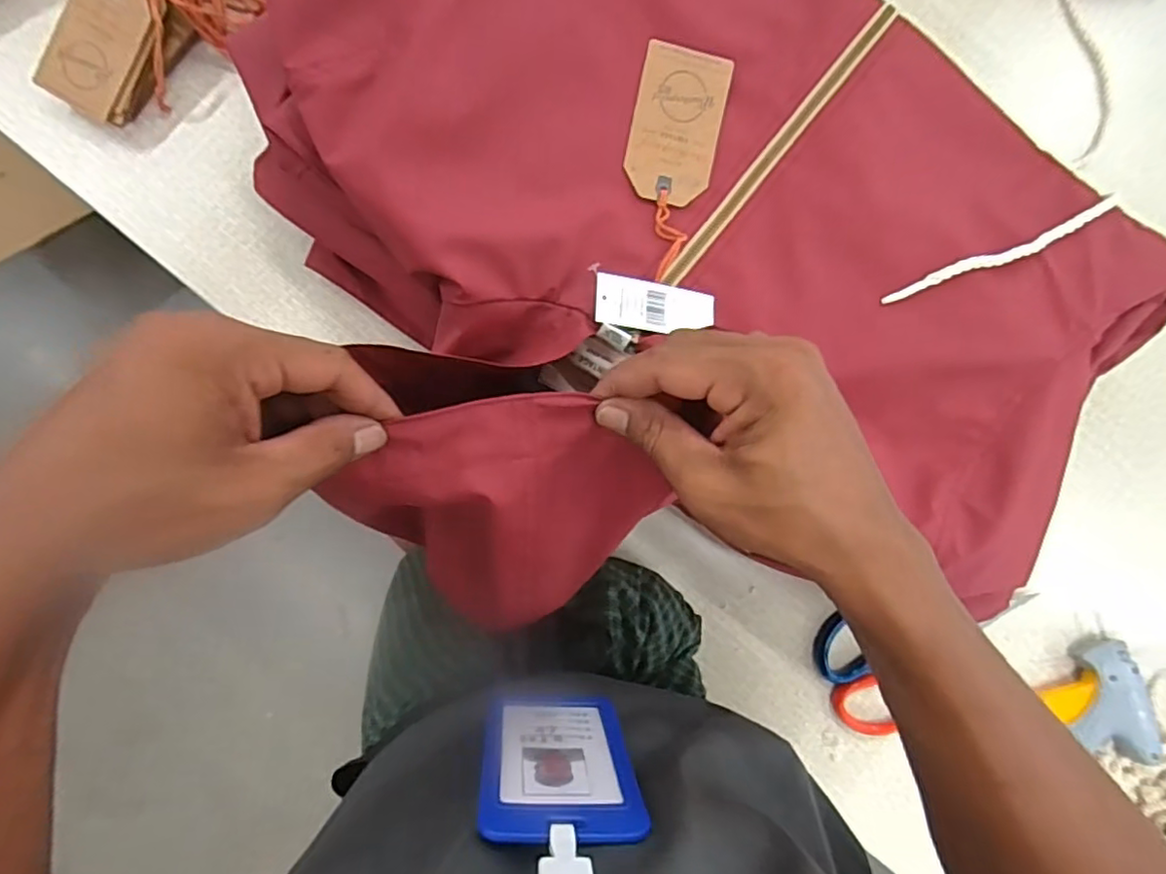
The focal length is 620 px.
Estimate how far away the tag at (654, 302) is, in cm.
39.3
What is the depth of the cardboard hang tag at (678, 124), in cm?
41.0
